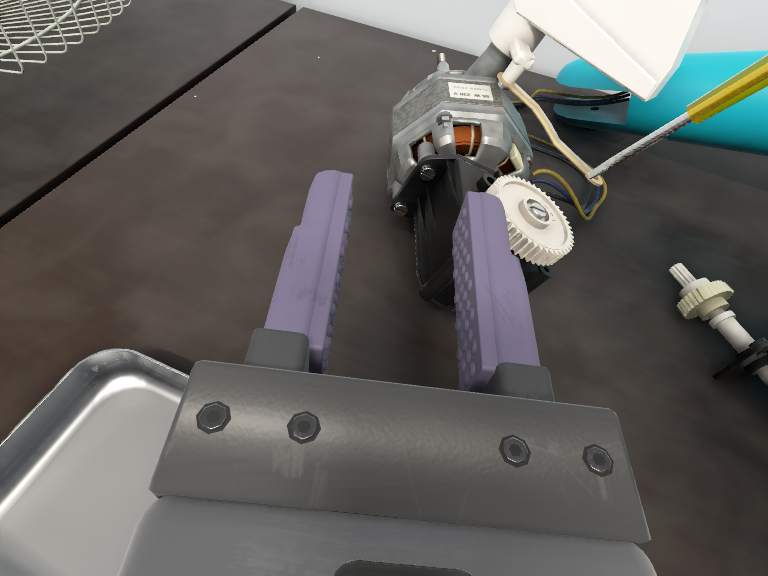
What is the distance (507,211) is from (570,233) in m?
0.034

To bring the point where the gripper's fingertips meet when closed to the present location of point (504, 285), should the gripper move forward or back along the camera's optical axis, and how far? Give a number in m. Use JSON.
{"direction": "back", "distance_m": 0.027}

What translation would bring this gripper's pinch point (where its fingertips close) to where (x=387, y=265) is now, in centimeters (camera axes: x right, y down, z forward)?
(-0.4, 1.1, 12.7)

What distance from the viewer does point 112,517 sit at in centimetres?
16.9

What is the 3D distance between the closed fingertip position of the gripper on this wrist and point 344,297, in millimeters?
118

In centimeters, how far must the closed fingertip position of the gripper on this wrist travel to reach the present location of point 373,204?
15.9

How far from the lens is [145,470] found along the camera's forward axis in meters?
0.179

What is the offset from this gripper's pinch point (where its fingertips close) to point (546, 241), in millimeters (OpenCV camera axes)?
(56, 6, 44)

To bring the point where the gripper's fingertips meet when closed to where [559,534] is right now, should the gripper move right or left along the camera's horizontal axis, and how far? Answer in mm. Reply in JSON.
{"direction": "right", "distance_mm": 18}

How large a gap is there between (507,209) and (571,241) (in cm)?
3.1

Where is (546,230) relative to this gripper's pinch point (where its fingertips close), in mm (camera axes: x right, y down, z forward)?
(58, 1, 49)

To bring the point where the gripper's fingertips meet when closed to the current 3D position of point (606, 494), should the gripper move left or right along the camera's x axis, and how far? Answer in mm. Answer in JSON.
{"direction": "right", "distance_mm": 26}

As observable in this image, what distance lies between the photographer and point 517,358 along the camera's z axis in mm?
89

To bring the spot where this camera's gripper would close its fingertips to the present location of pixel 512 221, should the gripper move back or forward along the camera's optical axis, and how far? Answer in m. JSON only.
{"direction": "forward", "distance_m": 0.037}

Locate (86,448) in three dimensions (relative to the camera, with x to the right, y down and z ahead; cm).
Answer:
(-12.0, 6.5, 18.2)

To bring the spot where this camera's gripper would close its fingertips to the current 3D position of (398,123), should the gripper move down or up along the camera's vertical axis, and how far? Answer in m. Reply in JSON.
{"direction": "up", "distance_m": 0.064}

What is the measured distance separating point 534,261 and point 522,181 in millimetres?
37

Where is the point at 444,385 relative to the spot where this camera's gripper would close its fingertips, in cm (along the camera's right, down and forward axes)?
(2.3, 7.0, 8.6)

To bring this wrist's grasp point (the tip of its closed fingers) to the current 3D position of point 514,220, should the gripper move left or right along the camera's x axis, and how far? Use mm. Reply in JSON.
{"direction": "right", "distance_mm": 43}

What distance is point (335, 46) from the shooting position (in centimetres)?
40.1
